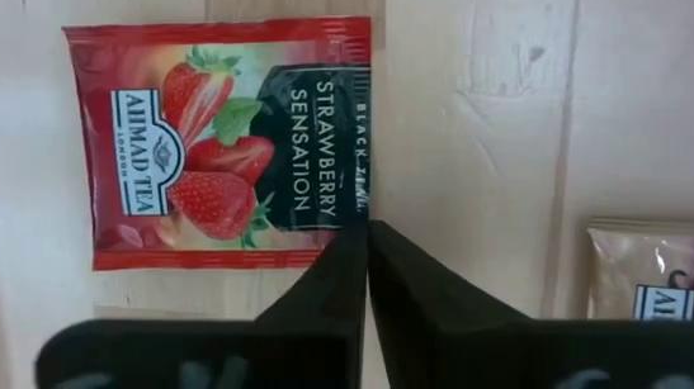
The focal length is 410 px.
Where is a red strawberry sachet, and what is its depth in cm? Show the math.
Location: (225, 105)
Endpoints: (85, 150), (368, 140)
Size in the image = sqrt((368 - 85)^2 + (150 - 140)^2) = 283 px
Physical size: about 6.2 cm
Depth = focal length * physical size / size in the image = 410 * 6.2 / 283 = 9.0 cm
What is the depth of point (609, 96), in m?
0.08
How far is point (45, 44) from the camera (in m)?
0.09
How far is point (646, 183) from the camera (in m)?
0.08
